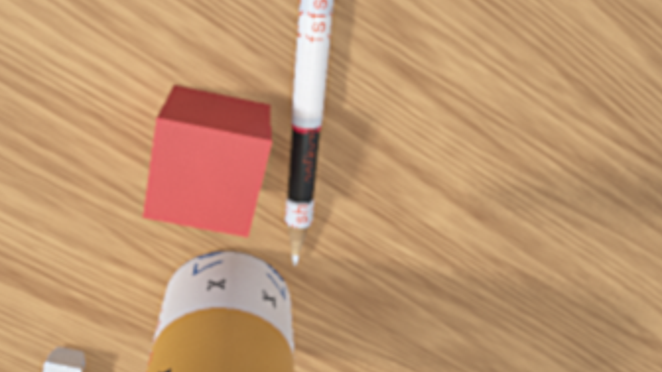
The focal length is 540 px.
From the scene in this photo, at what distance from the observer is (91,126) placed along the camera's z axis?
0.621ft

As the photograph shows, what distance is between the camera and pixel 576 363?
10.55 inches

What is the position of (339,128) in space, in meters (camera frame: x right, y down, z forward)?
(0.003, -0.021, 0.202)

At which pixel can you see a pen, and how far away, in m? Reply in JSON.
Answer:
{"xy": [310, 73], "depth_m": 0.180}

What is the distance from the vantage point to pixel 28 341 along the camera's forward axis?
0.758ft

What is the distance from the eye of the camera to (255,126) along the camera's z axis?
170mm

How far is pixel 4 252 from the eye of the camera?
20.9cm

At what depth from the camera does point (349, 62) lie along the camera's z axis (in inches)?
7.50

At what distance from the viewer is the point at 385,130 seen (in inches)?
8.03

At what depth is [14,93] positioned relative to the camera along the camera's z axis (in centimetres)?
18.0

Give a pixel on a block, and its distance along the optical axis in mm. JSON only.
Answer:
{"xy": [207, 160], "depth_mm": 163}

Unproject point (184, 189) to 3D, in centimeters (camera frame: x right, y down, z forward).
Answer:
(-4.7, 0.1, 16.7)
